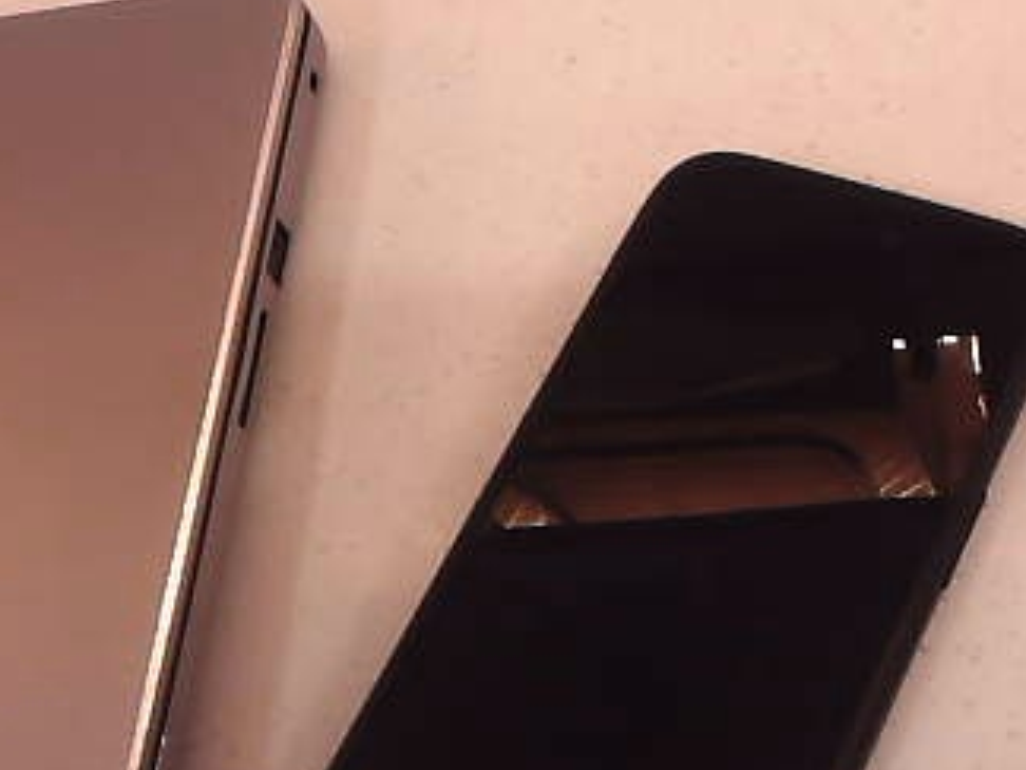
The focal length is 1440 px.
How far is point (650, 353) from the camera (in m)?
0.261
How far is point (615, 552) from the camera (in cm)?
24.4
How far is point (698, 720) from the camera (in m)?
0.228
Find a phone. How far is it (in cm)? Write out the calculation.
Pixel: (609, 739)
Edge pixels: (464, 532), (885, 715)
Span in pixels = sqrt((885 - 464)^2 + (715 - 532)^2) = 459 px
Physical span: about 8.0 cm
Depth = focal length * physical span / span in pixels = 1440 * 8.0 / 459 = 25.1 cm
